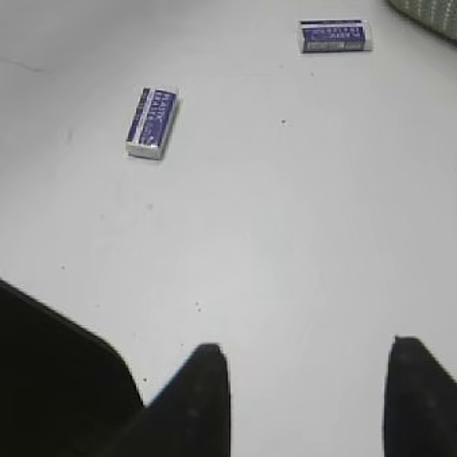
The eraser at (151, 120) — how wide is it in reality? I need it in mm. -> around 22mm
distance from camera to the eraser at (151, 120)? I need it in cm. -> around 38.5cm
